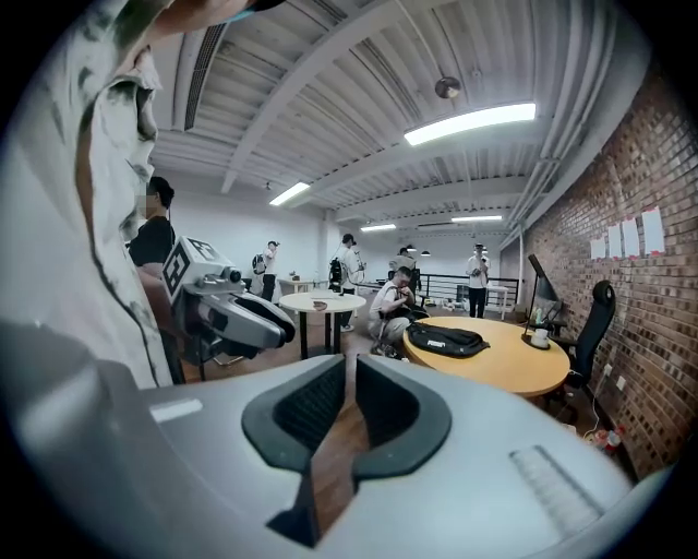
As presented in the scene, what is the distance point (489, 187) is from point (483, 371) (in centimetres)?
360.0

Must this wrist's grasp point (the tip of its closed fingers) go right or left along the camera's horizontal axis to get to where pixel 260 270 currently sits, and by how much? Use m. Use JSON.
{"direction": "left", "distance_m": 1.898}

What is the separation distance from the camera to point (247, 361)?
1643 millimetres

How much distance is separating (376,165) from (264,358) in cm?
317.3

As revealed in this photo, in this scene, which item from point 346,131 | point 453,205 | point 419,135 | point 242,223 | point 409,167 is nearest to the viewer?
point 419,135

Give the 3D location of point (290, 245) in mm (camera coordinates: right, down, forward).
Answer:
(-1686, -840, 4350)

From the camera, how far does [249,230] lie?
3.423m

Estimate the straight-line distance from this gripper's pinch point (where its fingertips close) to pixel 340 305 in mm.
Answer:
1562

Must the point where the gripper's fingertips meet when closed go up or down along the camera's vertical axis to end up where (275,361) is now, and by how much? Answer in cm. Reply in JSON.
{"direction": "down", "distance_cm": 97.5}

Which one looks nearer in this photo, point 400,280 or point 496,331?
point 496,331

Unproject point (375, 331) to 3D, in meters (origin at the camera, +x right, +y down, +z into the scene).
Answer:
(0.299, 0.701, 2.006)

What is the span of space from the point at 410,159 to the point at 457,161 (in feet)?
3.364

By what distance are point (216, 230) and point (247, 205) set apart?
919 mm

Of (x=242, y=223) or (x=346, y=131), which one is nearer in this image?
(x=346, y=131)

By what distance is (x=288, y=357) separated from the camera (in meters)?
1.873

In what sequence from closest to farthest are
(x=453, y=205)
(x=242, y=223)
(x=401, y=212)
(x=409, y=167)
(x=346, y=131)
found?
(x=346, y=131)
(x=409, y=167)
(x=242, y=223)
(x=453, y=205)
(x=401, y=212)

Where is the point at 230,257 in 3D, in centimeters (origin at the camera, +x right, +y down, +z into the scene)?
(-265.7, -40.6, 313.8)

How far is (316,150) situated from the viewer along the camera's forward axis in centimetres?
225.4

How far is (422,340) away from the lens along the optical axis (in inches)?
30.23

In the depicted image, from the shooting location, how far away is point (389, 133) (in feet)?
6.070

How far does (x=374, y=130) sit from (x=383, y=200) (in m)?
2.280

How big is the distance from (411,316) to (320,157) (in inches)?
114.46

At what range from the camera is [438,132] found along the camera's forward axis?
1125mm

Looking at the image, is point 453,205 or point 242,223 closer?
point 242,223

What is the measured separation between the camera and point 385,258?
18.566ft

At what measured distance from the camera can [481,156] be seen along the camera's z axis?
1931 millimetres

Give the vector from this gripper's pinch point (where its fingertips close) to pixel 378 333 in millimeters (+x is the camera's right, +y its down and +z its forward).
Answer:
(345, 672, 1882)
